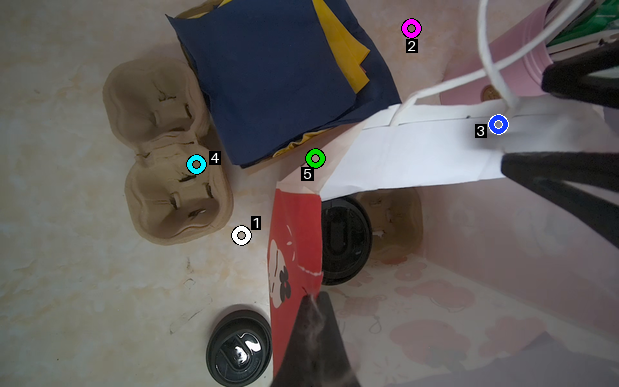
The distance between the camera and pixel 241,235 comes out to 33.0 centimetres.
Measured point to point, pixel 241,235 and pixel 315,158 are 26.5 centimetres apart.
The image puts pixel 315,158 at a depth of 10.5 centimetres.
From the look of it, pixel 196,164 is 28.1 centimetres from the camera.
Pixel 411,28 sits 39.3 centimetres from the camera.
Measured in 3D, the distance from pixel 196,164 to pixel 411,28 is 42.3 centimetres.
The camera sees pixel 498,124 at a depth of 12.6 centimetres.
